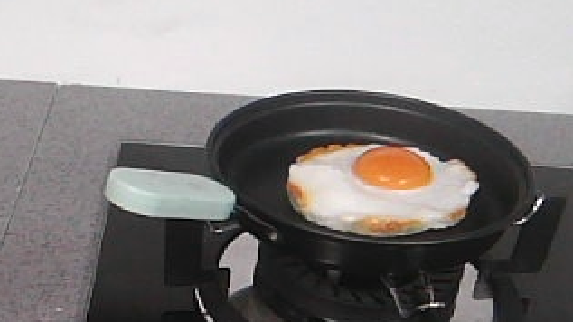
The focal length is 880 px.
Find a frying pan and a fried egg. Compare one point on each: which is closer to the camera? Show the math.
Frying pan: at (255, 142), depth ≈ 50.3 cm
Fried egg: at (384, 190), depth ≈ 45.4 cm
Comparison: 45.4 < 50.3
Answer: fried egg
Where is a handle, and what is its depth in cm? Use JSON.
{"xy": [138, 190], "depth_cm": 36.2}
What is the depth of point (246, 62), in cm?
70.8
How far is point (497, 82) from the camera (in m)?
0.707
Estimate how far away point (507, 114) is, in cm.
71.4
